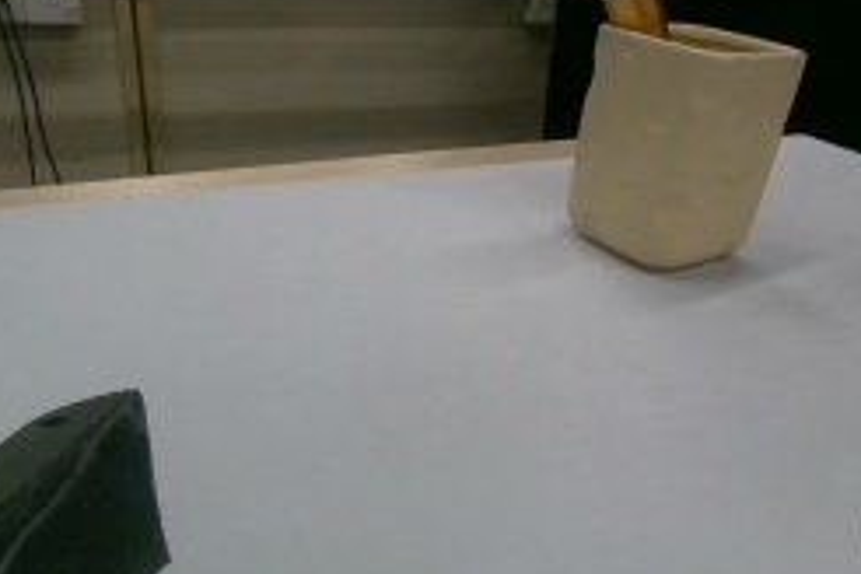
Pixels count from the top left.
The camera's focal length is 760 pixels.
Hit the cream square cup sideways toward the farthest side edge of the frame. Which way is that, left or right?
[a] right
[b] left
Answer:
b
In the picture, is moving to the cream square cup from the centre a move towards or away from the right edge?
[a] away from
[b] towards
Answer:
b
